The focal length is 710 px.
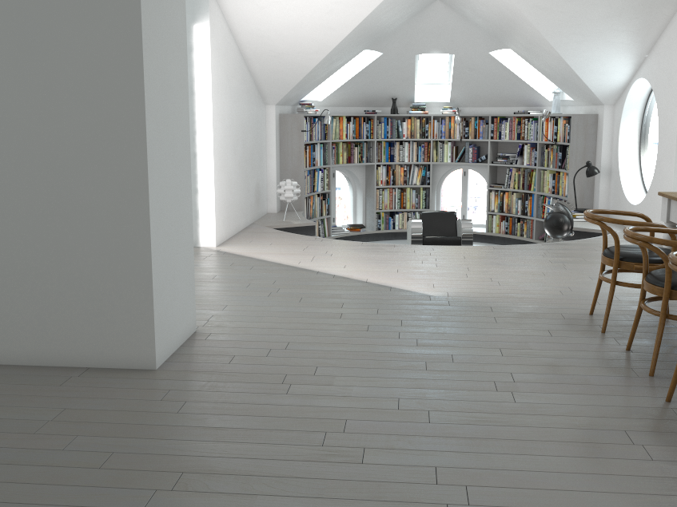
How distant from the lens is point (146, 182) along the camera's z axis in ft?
11.8

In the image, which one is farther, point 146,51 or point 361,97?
point 361,97

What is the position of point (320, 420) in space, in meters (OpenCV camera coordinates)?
(-0.08, 0.73, 3.15)

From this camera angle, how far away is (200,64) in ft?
22.8

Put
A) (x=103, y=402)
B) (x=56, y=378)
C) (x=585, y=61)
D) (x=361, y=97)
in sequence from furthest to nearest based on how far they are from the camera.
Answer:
(x=361, y=97), (x=585, y=61), (x=56, y=378), (x=103, y=402)

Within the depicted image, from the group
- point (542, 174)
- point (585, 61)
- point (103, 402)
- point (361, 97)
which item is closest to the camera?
point (103, 402)

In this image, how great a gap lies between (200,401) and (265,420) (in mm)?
394

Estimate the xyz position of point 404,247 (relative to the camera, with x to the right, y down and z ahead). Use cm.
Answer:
(67, -7, 726)

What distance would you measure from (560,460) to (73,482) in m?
1.84

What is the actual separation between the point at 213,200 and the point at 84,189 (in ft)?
11.7

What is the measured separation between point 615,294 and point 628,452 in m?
2.70

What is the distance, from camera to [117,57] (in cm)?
349

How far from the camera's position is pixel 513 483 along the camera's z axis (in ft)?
8.57

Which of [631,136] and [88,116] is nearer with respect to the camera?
[88,116]

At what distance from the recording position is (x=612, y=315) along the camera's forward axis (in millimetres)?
4763

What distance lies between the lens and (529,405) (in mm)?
3307

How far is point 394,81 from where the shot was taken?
1090 centimetres

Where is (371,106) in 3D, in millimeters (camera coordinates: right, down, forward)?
(535, -2403, 11481)

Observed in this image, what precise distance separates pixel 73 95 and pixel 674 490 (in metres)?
3.18

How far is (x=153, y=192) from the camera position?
3675mm

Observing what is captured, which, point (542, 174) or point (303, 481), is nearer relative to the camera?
point (303, 481)

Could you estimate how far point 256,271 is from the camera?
242 inches

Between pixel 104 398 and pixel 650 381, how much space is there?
2699 mm
